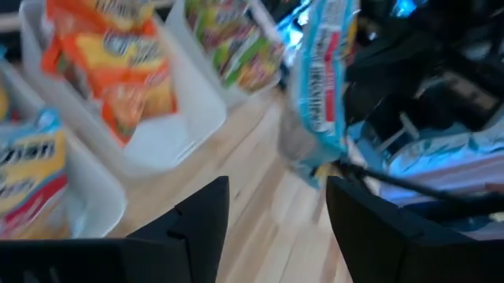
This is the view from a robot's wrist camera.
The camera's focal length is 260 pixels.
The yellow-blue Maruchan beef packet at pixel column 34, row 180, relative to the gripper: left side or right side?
left
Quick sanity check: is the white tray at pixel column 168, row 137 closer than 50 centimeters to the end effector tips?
yes
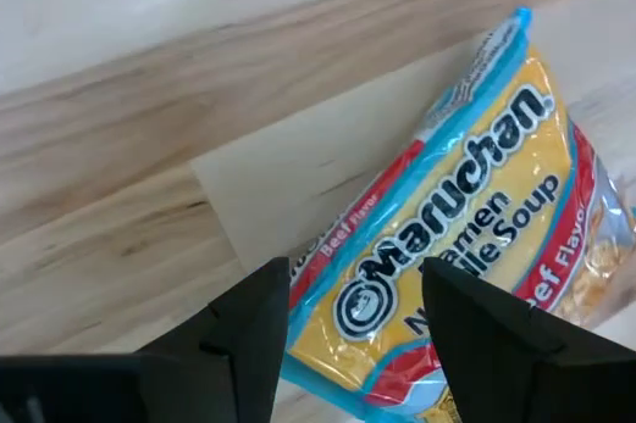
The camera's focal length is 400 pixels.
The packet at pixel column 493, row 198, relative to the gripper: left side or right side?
right
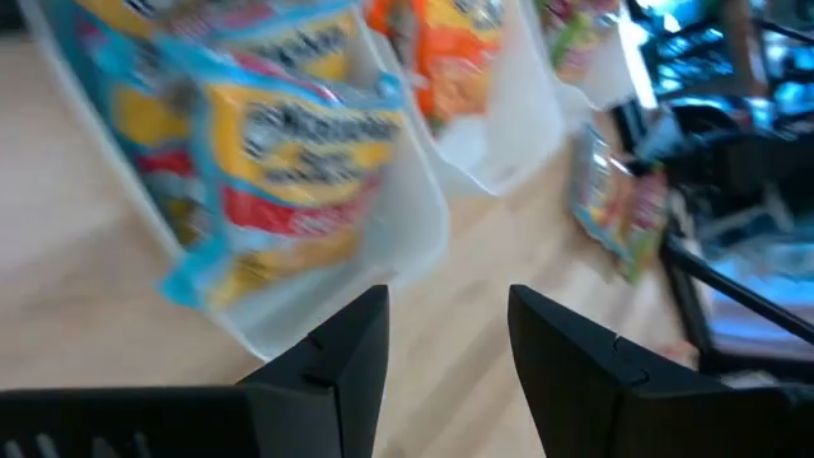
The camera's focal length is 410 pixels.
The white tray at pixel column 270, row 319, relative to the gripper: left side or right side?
left
